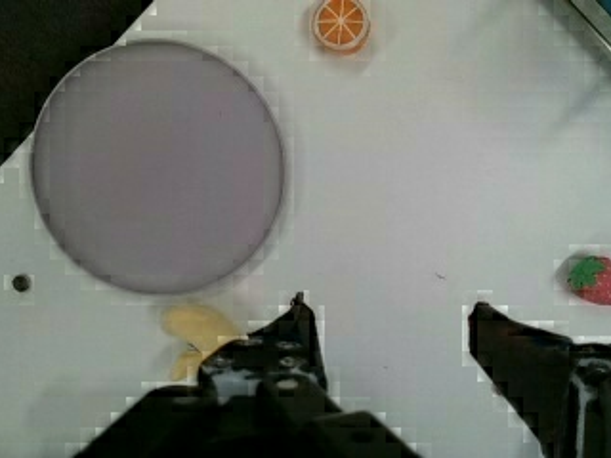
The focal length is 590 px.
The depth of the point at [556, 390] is 0.136 meters.
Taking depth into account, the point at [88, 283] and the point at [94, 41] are 0.860 meters apart.
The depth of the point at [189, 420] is 0.098 meters.
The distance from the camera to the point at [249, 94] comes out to 0.521 meters.
